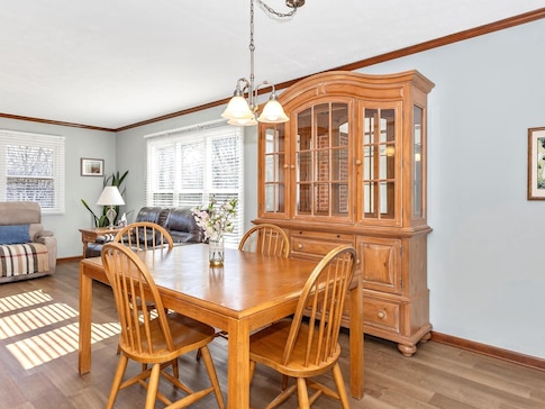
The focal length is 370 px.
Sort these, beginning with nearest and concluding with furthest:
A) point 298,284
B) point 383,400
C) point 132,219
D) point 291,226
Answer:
point 298,284
point 383,400
point 291,226
point 132,219

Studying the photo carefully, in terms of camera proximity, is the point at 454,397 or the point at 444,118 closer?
the point at 454,397

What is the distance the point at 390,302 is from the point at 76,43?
10.8 ft

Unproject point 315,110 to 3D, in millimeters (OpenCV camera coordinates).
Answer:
(381, -844, 3282)

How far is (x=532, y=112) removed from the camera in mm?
2638

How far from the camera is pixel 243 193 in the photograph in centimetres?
466

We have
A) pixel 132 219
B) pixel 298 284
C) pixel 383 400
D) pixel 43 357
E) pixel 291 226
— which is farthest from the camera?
pixel 132 219

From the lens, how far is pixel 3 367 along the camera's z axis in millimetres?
2520

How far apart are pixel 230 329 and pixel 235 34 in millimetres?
2294

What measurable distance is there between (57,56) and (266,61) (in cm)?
191

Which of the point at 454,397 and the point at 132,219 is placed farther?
the point at 132,219

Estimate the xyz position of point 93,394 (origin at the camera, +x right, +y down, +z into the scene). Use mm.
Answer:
(-1085, 1154, 2209)

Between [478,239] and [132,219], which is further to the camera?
[132,219]

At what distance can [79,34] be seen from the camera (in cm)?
280

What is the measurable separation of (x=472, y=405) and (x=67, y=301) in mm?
3925

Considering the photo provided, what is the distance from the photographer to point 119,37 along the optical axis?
287cm

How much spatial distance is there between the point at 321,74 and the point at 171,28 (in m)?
1.30

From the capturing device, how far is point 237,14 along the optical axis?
253 centimetres

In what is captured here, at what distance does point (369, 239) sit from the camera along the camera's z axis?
296 centimetres

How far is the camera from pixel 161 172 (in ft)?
19.6

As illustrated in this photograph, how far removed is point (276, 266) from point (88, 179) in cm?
550

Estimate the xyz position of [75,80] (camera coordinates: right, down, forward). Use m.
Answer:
(-2.15, -1.36, 3.93)

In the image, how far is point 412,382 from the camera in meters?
2.42
